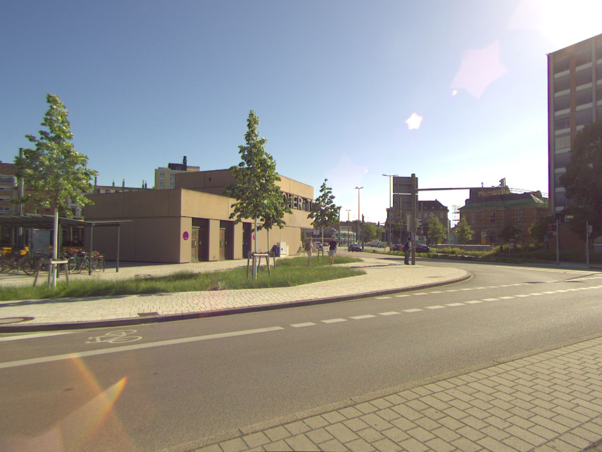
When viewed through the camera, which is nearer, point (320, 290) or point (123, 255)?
point (320, 290)

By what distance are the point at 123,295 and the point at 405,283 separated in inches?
323

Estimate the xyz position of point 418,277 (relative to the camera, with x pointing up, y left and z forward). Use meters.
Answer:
(-1.83, -4.33, 13.69)

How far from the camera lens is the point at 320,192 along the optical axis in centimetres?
2722

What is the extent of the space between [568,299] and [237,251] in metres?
23.1

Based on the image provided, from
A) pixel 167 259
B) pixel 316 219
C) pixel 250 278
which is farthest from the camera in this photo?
pixel 316 219

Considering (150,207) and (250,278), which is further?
(150,207)

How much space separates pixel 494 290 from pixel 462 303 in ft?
9.60

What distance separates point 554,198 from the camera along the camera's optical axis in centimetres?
7308

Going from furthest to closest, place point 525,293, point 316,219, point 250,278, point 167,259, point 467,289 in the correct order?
point 316,219
point 167,259
point 250,278
point 467,289
point 525,293

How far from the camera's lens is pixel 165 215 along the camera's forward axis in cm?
2357

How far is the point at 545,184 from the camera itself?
74307 millimetres

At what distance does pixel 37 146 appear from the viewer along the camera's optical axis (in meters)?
11.1

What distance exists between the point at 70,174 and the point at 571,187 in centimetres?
5730

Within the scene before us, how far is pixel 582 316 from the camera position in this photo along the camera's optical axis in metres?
6.96

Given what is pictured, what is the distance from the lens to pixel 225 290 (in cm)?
1049

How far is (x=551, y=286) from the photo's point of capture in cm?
1177

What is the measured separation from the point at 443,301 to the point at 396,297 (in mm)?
1117

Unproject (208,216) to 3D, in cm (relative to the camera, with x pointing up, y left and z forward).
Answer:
(66, 647, 2579)

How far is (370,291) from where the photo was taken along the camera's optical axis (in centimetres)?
1047

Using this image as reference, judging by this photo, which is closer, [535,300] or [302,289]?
[535,300]

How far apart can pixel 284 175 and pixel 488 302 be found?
96.9ft

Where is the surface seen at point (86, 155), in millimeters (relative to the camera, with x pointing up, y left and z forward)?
(2119, 6730, 11590)
